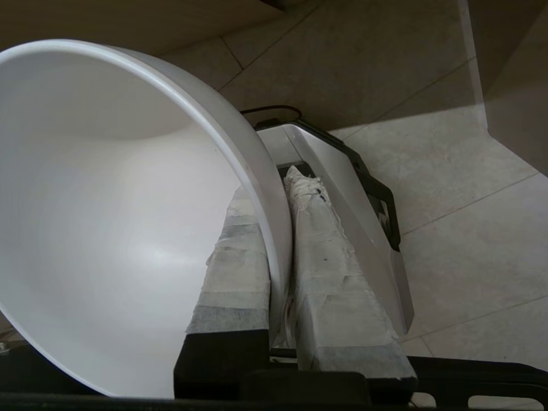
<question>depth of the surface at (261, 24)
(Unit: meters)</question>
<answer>1.020</answer>
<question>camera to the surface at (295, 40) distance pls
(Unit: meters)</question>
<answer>1.021</answer>
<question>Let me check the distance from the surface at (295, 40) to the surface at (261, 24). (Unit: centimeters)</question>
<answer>10.4</answer>
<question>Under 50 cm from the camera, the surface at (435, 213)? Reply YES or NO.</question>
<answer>NO</answer>
